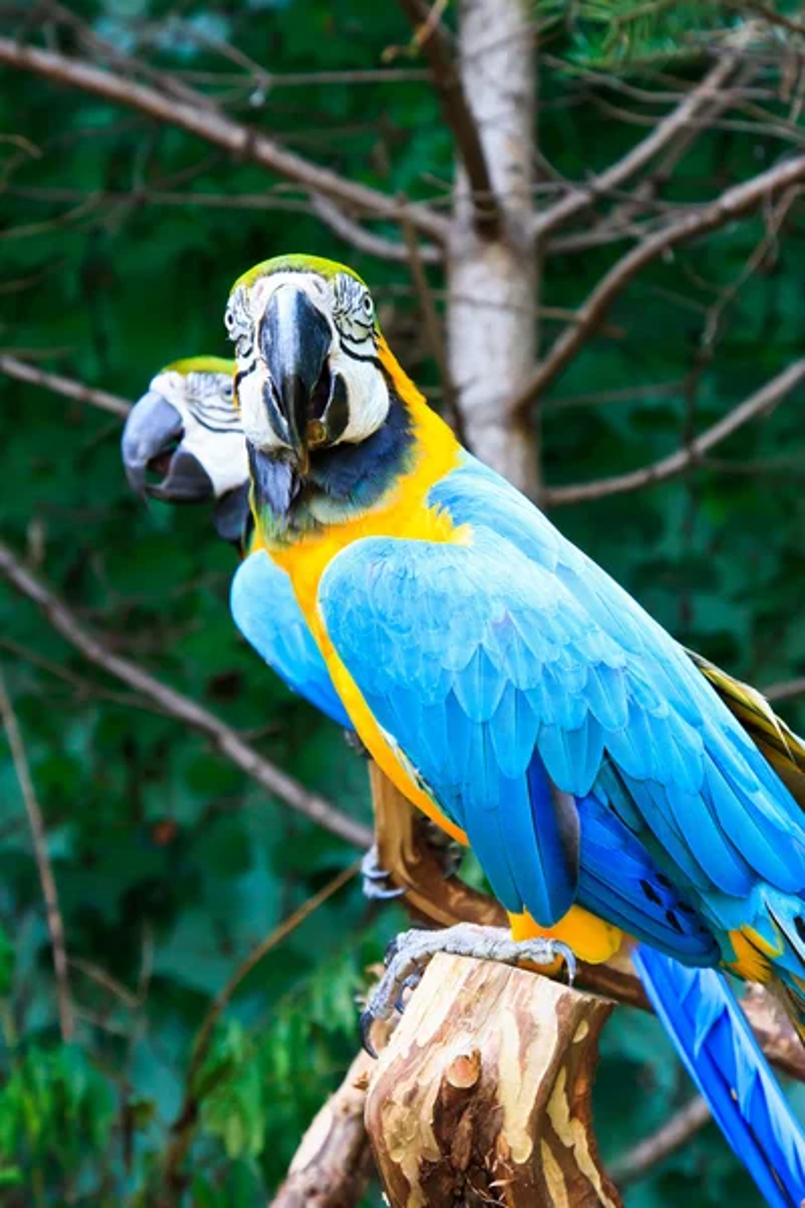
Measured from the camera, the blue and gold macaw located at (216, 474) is 933 mm away.
